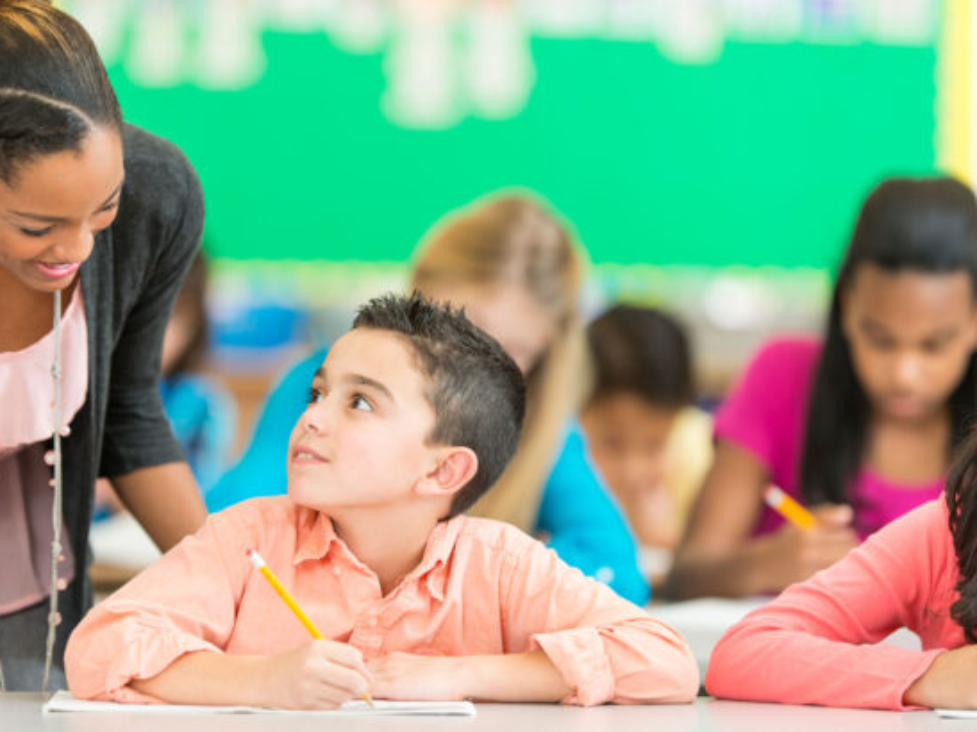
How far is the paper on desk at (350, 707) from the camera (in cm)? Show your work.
Edge pixels: (46, 702), (476, 713)
Real size: about 36.8 cm
Size in pixels = sqrt((476 - 46)^2 + (713 - 702)^2) = 430 px
Focal length: about 2760 px
Distance = focal length * real size / size in pixels = 2760 * 36.8 / 430 = 236.2 cm
